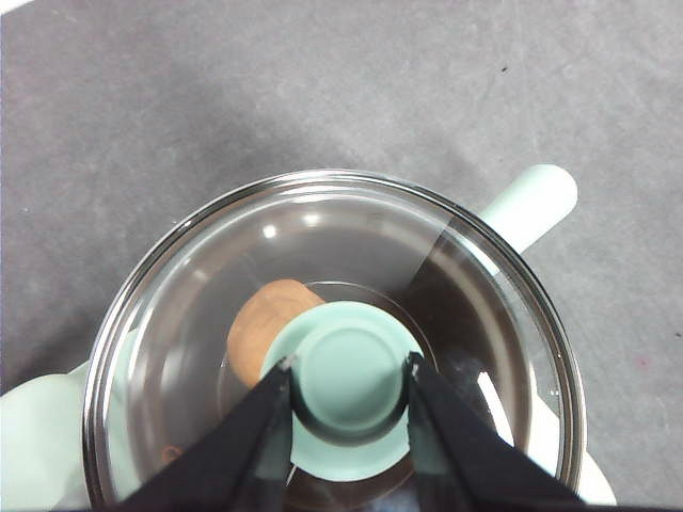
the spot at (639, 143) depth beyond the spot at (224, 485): 329 mm
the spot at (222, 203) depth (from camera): 173 mm
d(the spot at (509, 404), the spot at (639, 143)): 327 mm
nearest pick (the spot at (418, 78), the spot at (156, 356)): the spot at (156, 356)
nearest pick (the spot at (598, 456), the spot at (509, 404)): the spot at (509, 404)
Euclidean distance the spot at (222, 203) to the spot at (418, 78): 291 mm
